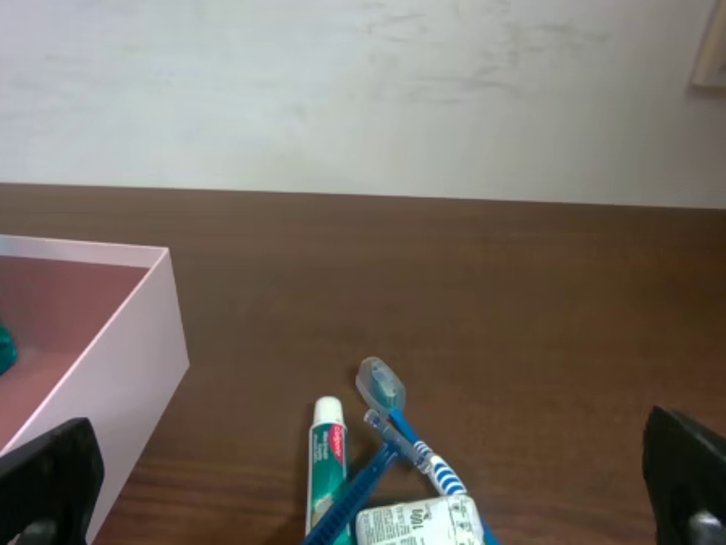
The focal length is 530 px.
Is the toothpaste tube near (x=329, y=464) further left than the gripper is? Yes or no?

yes

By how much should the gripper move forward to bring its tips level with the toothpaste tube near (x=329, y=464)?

around 126 millimeters

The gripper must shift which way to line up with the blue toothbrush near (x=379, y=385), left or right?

right

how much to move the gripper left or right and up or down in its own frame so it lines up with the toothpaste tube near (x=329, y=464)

left by 12 millimeters; down by 137 millimeters

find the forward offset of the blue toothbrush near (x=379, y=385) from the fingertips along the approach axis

around 187 millimeters

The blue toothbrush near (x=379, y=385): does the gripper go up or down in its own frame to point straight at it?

down

